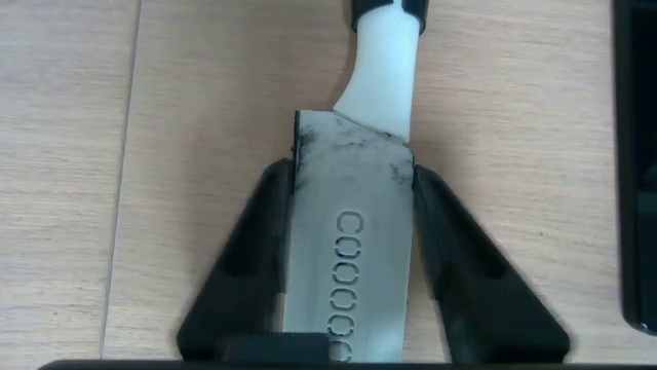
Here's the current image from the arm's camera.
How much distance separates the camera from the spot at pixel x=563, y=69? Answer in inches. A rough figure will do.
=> ~6 inches
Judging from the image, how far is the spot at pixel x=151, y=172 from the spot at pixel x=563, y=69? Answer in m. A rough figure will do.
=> ~0.18 meters
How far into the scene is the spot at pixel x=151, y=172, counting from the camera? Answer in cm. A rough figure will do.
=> ~13 centimeters
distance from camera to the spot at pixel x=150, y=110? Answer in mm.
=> ~136 millimeters
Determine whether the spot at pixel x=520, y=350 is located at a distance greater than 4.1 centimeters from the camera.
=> yes
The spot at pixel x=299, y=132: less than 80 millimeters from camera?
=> no
